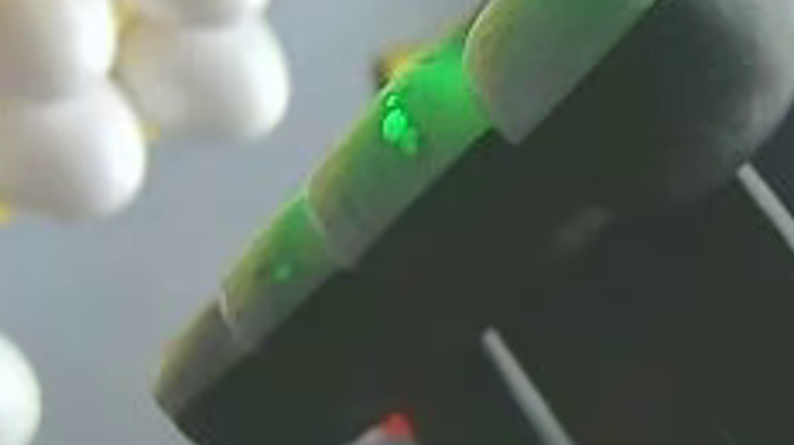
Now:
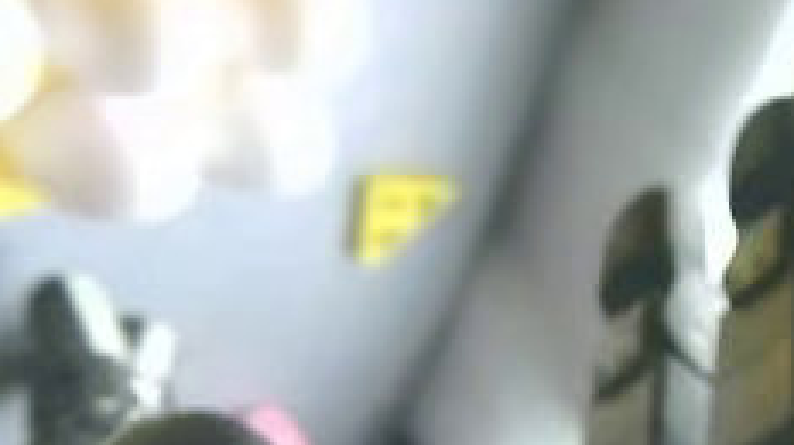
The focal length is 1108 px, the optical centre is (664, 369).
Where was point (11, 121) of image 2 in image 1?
out of view
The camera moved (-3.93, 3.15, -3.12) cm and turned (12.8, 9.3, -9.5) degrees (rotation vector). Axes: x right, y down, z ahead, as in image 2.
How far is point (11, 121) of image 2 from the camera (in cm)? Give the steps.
Match in image 1: out of view, so can't triangulate
Depth by eye ~ 25.8 cm
